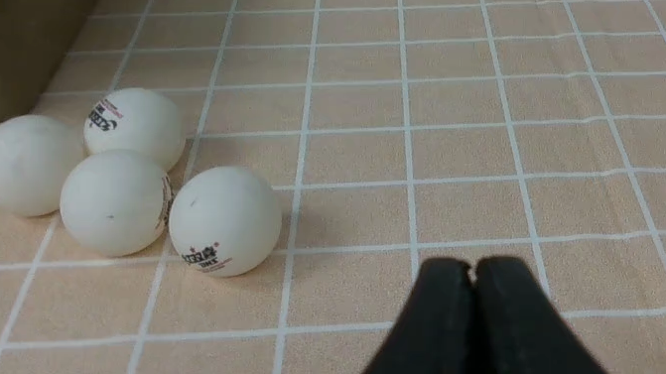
- Does the smooth round white ball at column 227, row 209 appear somewhere other than left of the photo's centre?
- No
- When the smooth round white ball is dragged toward the photo's centre, which side of it leads, left or right?
- Right
